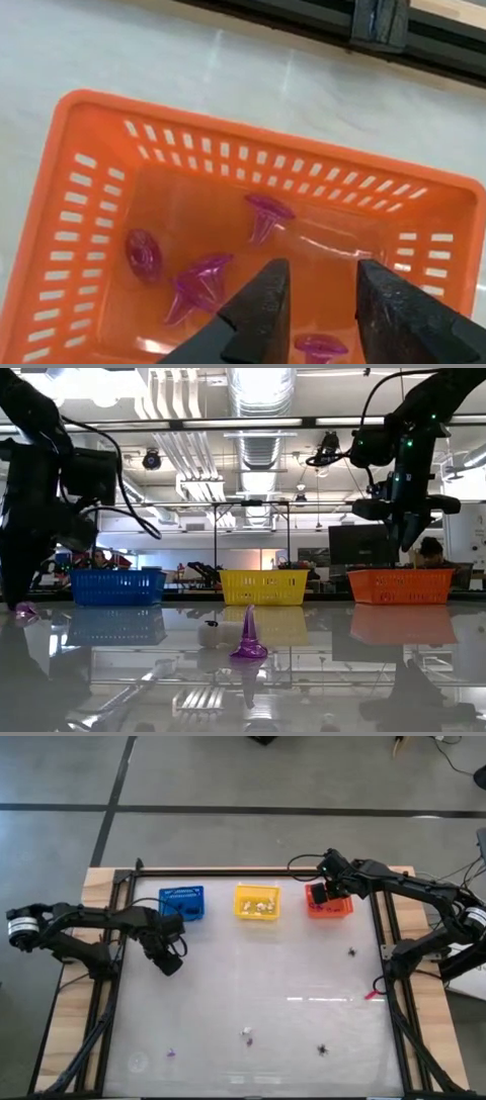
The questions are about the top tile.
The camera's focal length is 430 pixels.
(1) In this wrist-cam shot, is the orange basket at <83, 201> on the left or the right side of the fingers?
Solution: I'd say left.
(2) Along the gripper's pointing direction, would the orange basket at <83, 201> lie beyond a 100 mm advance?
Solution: no
